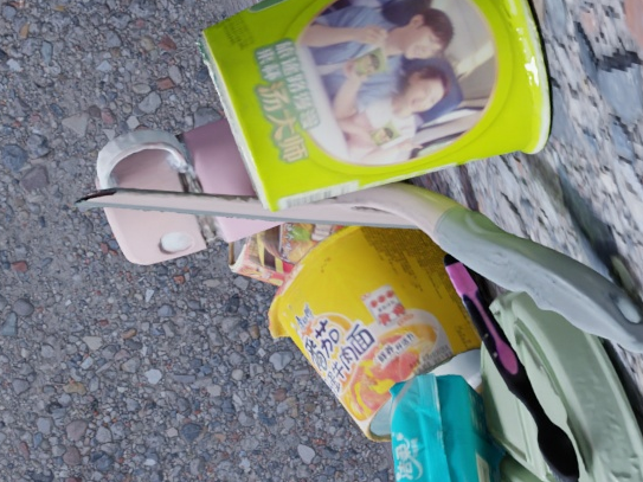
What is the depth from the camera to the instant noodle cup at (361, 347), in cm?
73.1
